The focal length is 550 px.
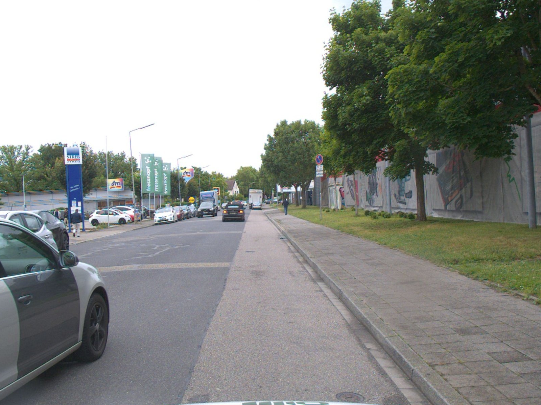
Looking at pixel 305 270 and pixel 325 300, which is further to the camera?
pixel 305 270

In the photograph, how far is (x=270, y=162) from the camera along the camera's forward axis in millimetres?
64807

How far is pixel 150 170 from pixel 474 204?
1631 inches

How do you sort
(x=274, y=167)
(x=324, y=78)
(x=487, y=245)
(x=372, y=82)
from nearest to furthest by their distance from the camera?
(x=487, y=245)
(x=372, y=82)
(x=324, y=78)
(x=274, y=167)

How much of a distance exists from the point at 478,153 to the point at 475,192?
913 cm

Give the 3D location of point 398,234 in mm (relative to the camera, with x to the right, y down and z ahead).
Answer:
(3968, 957, 17008)

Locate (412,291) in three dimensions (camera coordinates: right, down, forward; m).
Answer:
(2.08, 1.25, 8.09)

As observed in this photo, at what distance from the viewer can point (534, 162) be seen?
52.2ft

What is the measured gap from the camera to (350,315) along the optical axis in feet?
24.4

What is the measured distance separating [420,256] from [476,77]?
4353 mm

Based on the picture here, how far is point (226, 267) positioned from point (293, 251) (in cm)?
463

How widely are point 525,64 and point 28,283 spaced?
41.2ft

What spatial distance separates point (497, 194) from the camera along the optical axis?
20.0 m

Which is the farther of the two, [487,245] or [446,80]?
[446,80]

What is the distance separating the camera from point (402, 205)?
32.3 meters

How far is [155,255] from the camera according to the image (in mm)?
15958

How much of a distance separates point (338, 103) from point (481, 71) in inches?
354

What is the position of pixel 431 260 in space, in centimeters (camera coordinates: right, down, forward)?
(320, 110, 1092)

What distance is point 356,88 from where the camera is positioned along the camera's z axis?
20885 millimetres

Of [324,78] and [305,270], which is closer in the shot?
[305,270]

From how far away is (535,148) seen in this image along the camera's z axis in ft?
56.7

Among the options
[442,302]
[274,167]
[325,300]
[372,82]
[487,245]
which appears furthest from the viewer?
[274,167]

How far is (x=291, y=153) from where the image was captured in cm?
6288
